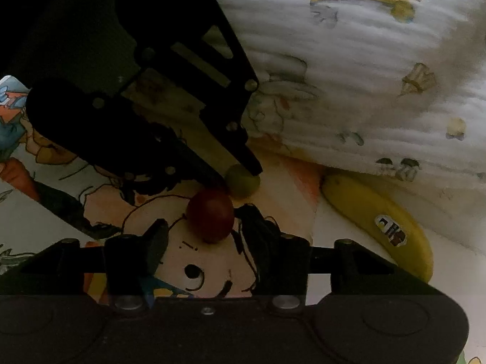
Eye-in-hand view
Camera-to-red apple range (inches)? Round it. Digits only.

6

